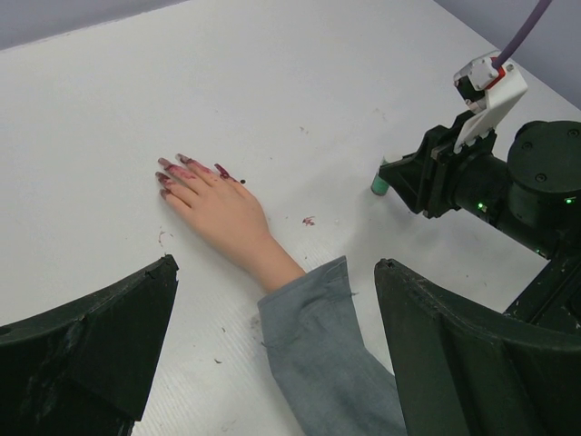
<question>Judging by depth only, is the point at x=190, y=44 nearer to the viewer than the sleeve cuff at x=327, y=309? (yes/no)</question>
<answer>No</answer>
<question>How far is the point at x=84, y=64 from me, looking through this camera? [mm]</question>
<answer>525 millimetres</answer>
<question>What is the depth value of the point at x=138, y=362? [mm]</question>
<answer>112 millimetres</answer>
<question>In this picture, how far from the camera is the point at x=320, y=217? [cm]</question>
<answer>45.6 centimetres</answer>
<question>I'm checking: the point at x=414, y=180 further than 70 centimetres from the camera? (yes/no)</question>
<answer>No</answer>
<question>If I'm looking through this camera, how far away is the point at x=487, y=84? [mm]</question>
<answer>286 millimetres</answer>
